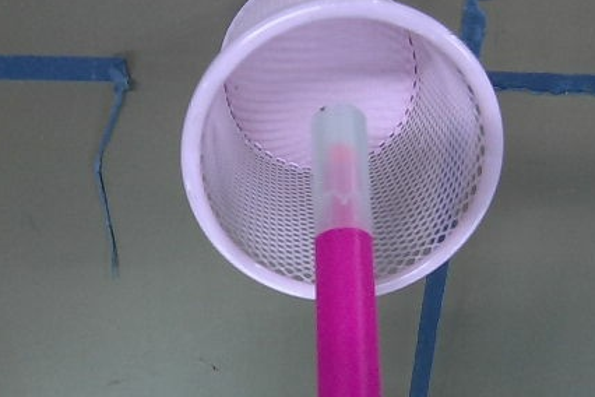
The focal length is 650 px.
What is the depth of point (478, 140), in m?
0.189
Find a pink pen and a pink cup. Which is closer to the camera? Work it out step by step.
Pink pen: at (347, 311), depth ≈ 15.9 cm
Pink cup: at (449, 183), depth ≈ 21.1 cm
Comparison: 15.9 < 21.1
Closer to the camera: pink pen
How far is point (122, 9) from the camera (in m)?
0.253
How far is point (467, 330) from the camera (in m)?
0.334
